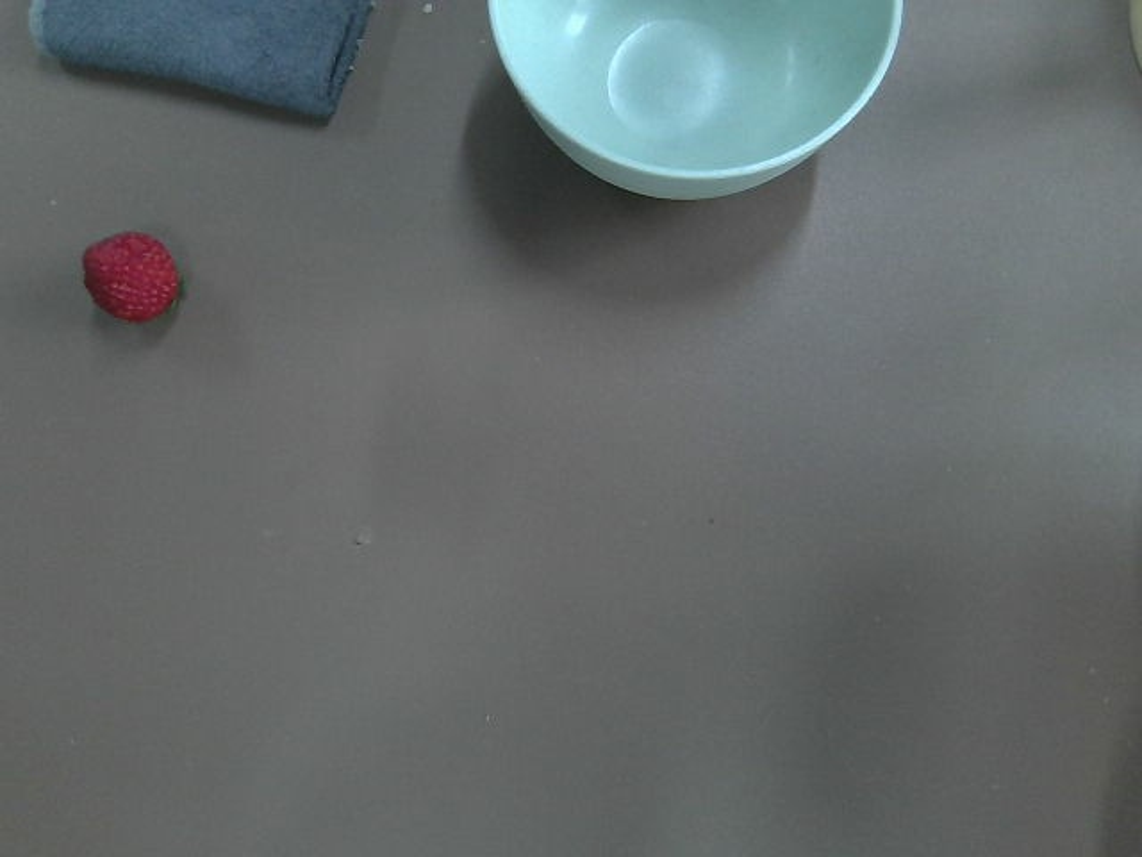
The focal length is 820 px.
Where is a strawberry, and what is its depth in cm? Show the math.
Location: (129, 266)
Edge pixels: (116, 234), (145, 321)
Span in the image = sqrt((145 - 116)**2 + (321 - 234)**2) = 92 px
Physical span ~ 3.1 cm
Distance from the camera = focal length * physical span / span in the image = 820 * 3.1 / 92 = 27.6 cm
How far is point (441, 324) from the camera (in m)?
0.31
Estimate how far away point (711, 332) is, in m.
0.31
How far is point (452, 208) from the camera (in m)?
0.32
